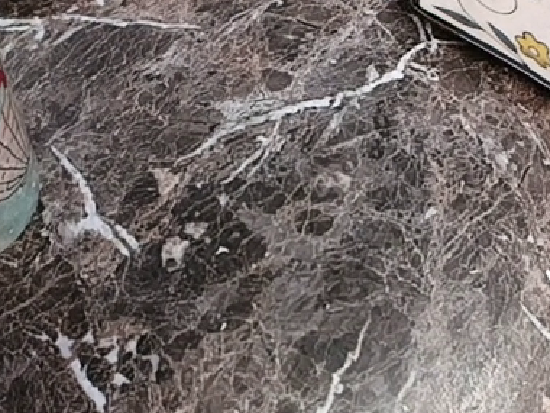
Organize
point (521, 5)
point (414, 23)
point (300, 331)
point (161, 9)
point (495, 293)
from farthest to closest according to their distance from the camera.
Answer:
point (521, 5) > point (414, 23) > point (161, 9) > point (495, 293) > point (300, 331)

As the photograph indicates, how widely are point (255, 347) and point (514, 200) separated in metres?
0.179

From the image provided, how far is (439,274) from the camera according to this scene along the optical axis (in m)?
0.250

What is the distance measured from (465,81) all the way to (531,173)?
73mm

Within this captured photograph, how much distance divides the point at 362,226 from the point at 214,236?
0.246ft

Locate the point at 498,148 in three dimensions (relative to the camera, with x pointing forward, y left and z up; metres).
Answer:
(0.288, -0.139, 0.038)

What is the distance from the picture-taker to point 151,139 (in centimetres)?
24.4

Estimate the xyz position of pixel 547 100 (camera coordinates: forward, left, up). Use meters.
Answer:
(0.316, -0.194, 0.080)

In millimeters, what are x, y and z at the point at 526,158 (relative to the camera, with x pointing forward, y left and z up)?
(291, -161, 33)

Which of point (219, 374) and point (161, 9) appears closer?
point (219, 374)

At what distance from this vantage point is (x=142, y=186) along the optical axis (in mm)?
235

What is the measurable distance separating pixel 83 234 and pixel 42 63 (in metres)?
0.103

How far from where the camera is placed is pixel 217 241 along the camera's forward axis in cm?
23.3

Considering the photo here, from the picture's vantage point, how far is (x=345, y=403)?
0.217 m

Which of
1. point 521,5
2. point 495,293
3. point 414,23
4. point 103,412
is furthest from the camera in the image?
point 521,5

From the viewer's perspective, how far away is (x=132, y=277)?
0.718 ft

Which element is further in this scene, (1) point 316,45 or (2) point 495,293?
(1) point 316,45

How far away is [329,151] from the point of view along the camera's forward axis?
26.2 cm

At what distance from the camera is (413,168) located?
269mm

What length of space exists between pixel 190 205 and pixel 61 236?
0.064 meters

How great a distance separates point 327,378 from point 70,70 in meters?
0.208

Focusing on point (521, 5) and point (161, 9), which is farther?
point (521, 5)

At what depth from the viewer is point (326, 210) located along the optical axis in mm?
249
